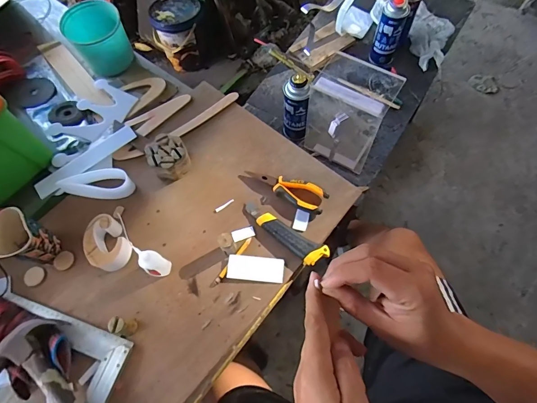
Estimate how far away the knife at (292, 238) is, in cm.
59.3
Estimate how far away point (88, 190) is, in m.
0.629
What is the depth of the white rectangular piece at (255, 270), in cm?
57.6
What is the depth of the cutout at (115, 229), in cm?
59.3
